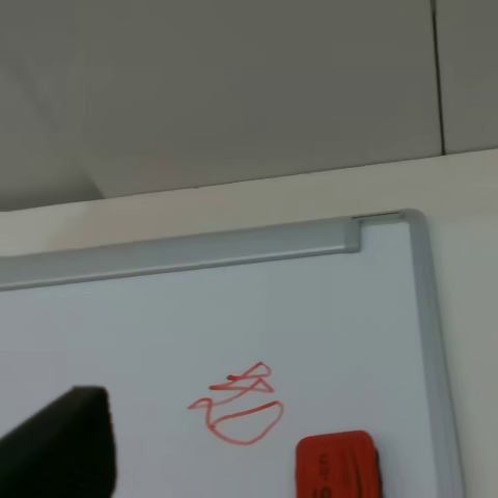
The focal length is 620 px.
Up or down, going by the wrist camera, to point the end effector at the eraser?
Down.

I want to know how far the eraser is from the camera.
43.1cm.

